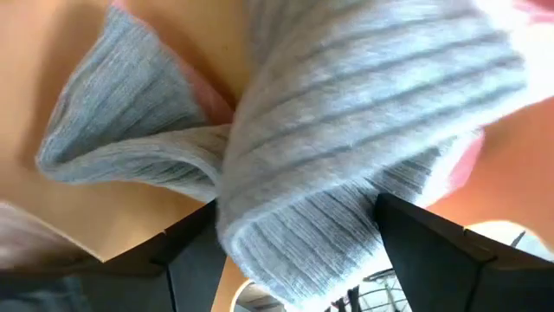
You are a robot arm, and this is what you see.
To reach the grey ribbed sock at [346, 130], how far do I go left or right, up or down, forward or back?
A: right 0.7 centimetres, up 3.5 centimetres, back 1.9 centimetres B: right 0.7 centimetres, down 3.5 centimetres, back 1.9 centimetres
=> A: right 0.7 centimetres, up 3.5 centimetres, back 1.9 centimetres
